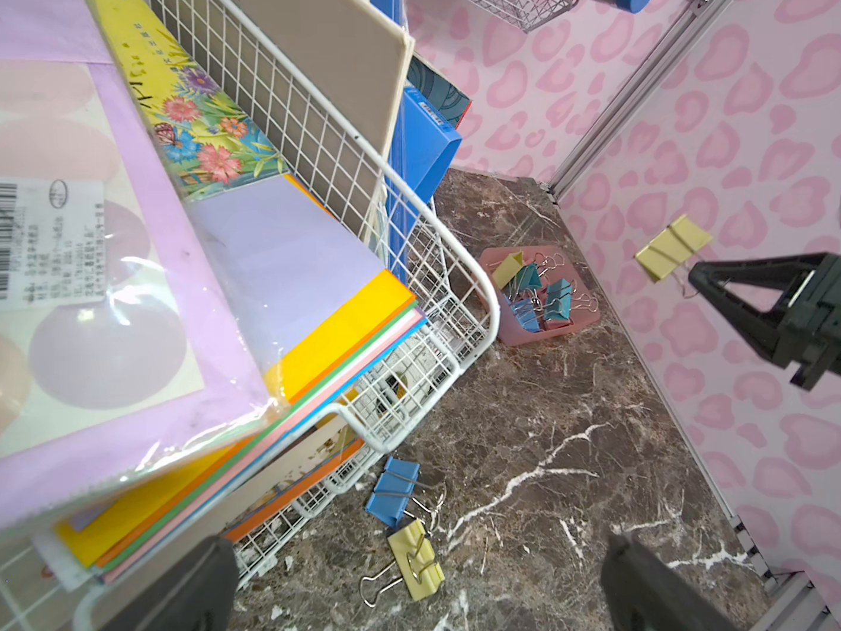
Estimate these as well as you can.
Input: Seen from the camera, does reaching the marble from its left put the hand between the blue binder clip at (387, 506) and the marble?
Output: Yes
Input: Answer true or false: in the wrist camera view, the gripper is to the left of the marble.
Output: True
